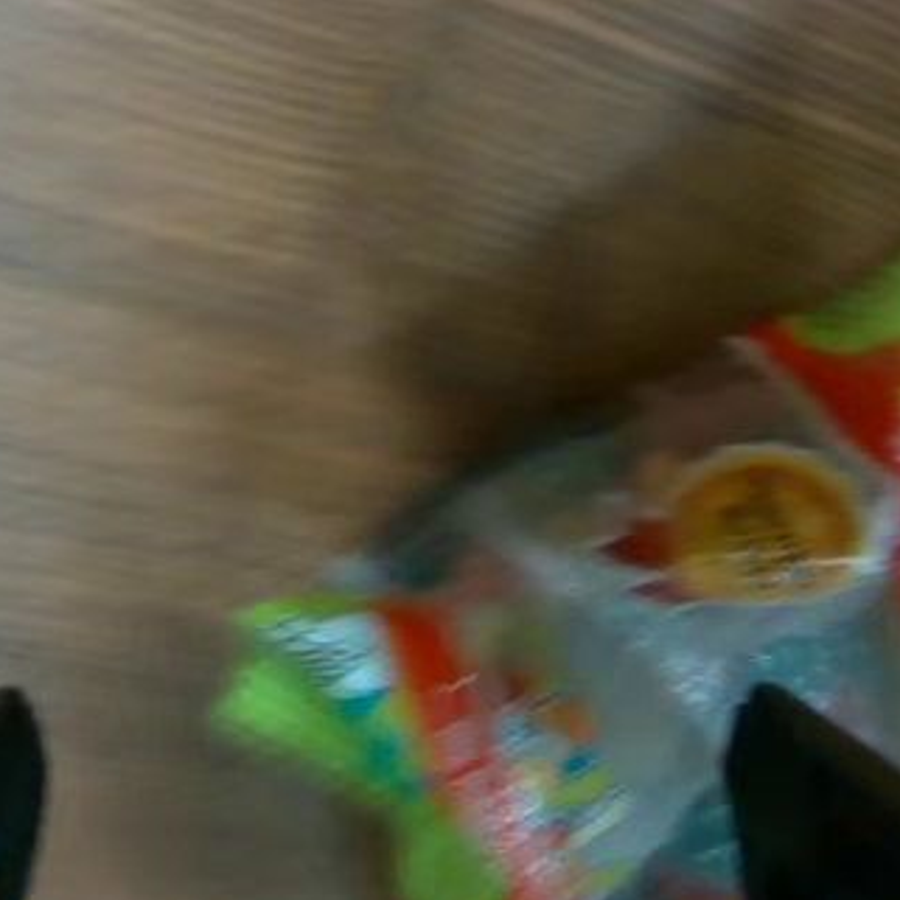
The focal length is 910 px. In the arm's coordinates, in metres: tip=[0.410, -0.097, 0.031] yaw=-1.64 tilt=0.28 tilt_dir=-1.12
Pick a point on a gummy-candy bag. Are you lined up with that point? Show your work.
Gummy-candy bag: at (873, 522)
Spot straight below the gripper: (365, 688)
Gap right in the image ≈ 0.062 m
Gap up in the image ≈ 0.014 m
Image right, in the arm's axes = (cos(yaw), sin(yaw)) = (cos(-1.64), sin(-1.64)) = (-0.069, -0.998)
Image up, in the arm's axes = (-sin(yaw), cos(yaw)) = (0.998, -0.069)
Move = gap right × image right + gap up × image up = 0.062 × (-0.069, -0.998) + 0.014 × (0.998, -0.069) = (0.010, -0.063) m
New position = tip + move = (0.410, -0.097) + (0.010, -0.063) = (0.420, -0.160) m
Length of the move = √(0.010² + (-0.063)²) = 0.064 m
Lined up (within 0.02 m)? 0.064 ≥ 0.02, so no
